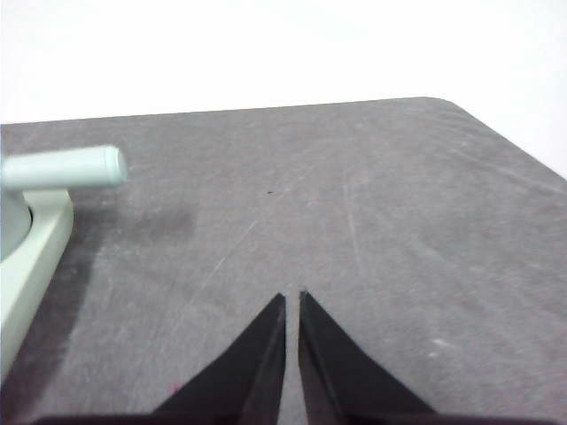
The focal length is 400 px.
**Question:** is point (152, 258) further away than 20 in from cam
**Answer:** No.

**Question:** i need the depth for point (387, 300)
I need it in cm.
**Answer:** The distance between the lens and point (387, 300) is 33.7 cm.

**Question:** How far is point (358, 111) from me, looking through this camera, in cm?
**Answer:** The camera is separated from point (358, 111) by 71.6 cm.

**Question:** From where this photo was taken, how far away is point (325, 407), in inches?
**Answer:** The distance between the lens and point (325, 407) is 3.2 in.

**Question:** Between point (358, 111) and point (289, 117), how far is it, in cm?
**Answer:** In the real scene, point (289, 117) and point (358, 111) are separated by 12.7 cm, point to point.

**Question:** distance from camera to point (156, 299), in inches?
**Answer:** The camera sees point (156, 299) at a depth of 13.2 in.

